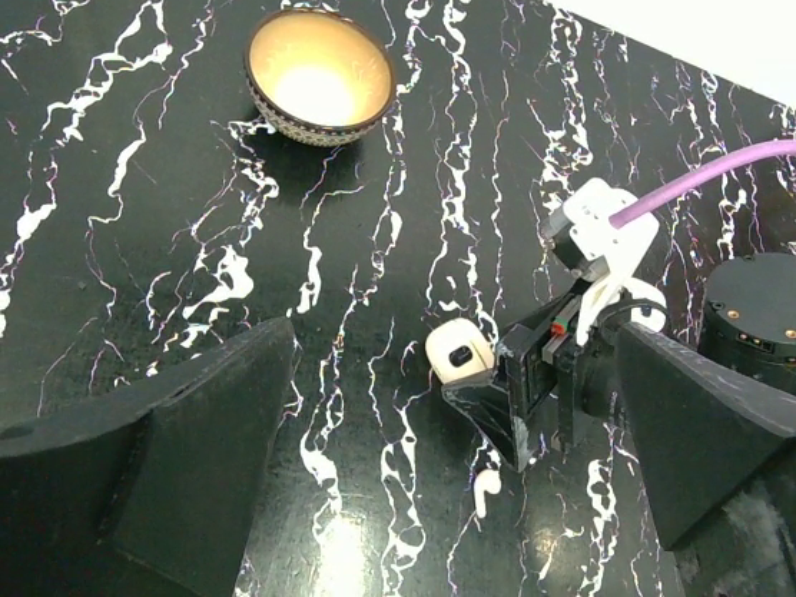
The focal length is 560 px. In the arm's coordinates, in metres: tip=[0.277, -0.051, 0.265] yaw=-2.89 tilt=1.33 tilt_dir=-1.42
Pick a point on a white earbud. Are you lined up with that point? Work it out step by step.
White earbud: at (488, 483)
Going straight down, the gripper lands at: (307, 445)
Error right in the picture ≈ 0.130 m
Error up in the picture ≈ -0.020 m
Picture right, in the arm's axes = (cos(yaw), sin(yaw)) = (cos(-2.89), sin(-2.89)) = (-0.969, -0.249)
Picture up, in the arm's axes = (-sin(yaw), cos(yaw)) = (0.249, -0.969)
Move = error right × picture right + error up × picture up = 0.130 × (-0.969, -0.249) + (-0.020) × (0.249, -0.969) = (-0.131, -0.013) m
New position = tip + move = (0.277, -0.051) + (-0.131, -0.013) = (0.146, -0.064) m
Distance to move = √((-0.131)² + (-0.013)²) = 0.132 m
Lined up (within 0.02 m)? 0.132 ≥ 0.02, so no
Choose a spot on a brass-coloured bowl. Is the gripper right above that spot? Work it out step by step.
Brass-coloured bowl: at (319, 73)
Going straight down, the gripper lands at: (307, 445)
Error right in the picture ≈ -0.030 m (measured in the arm's xy plane; from this camera angle, the point appears right of the landing spot)
Error up in the picture ≈ 0.278 m
Picture right, in the arm's axes = (cos(yaw), sin(yaw)) = (cos(-2.89), sin(-2.89)) = (-0.969, -0.249)
Picture up, in the arm's axes = (-sin(yaw), cos(yaw)) = (0.249, -0.969)
Move = error right × picture right + error up × picture up = -0.030 × (-0.969, -0.249) + 0.278 × (0.249, -0.969) = (0.098, -0.262) m
New position = tip + move = (0.277, -0.051) + (0.098, -0.262) = (0.375, -0.313) m
Distance to move = √(0.098² + (-0.262)²) = 0.280 m
Lined up (within 0.02 m)? 0.280 ≥ 0.02, so no
